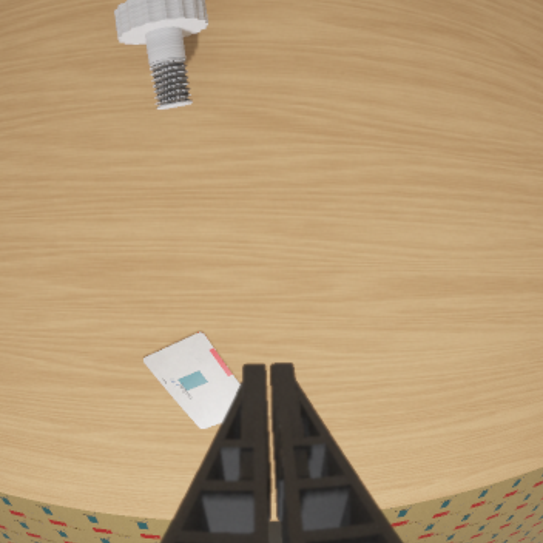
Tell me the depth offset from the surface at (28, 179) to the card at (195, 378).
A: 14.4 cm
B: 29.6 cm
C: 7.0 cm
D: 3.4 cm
C
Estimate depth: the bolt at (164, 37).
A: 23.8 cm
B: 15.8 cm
B
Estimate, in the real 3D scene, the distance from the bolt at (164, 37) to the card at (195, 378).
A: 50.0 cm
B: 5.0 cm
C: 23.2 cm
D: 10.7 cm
C
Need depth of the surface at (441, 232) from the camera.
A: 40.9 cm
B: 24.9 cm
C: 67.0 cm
B
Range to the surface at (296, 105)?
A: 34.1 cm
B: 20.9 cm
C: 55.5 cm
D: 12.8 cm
B
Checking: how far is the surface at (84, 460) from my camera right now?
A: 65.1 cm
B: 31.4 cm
B
